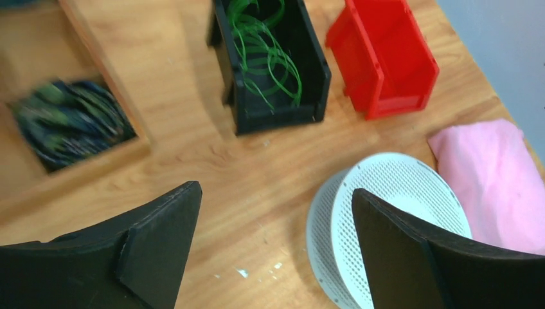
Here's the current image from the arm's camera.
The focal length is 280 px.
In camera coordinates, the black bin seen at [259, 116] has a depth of 325 mm.
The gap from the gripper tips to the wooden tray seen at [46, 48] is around 334 mm.
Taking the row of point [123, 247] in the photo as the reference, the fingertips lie above it.
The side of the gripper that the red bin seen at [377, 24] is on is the right.
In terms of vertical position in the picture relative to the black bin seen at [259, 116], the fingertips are further down.
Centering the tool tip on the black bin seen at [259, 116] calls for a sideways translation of 23 mm left.
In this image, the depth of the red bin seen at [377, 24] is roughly 470 mm.
